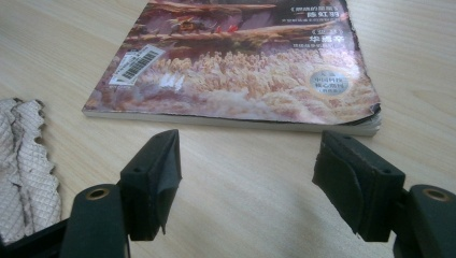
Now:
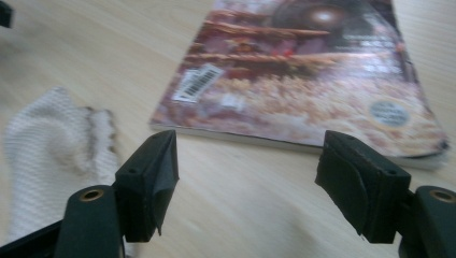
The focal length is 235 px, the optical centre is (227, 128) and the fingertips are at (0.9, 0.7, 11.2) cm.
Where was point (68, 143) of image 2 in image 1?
out of view
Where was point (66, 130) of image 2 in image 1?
out of view
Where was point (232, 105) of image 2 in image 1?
[171, 86]
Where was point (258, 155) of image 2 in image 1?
[196, 134]
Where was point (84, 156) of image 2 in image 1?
[6, 150]
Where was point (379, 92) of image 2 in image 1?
[321, 62]
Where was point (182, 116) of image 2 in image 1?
[117, 100]
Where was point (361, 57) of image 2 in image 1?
[306, 28]
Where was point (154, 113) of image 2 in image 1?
[88, 99]
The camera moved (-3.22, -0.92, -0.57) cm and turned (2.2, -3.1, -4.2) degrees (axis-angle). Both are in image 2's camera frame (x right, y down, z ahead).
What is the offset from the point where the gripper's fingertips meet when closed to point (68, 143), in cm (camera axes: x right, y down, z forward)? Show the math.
In image 1: out of view, so can't triangulate
Depth by eye ≈ 16.3 cm
Right of the camera ≈ -11.2 cm
Down from the camera ≈ 1.0 cm
Offset = (right, down, depth) - fingertips = (-11.2, 1.0, 16.3) - (0.9, 0.7, 11.2) = (-12.1, 0.3, 5.1) cm
Would closing now pinch that exact spot? no
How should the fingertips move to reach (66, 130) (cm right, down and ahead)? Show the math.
In image 1: out of view, so can't triangulate
Depth by eye ≈ 17.0 cm
Right of the camera ≈ -11.8 cm
Down from the camera ≈ 0.1 cm
Offset = (right, down, depth) - fingertips = (-11.8, 0.1, 17.0) - (0.9, 0.7, 11.2) = (-12.7, -0.6, 5.8) cm
Would closing now pinch that exact spot? no
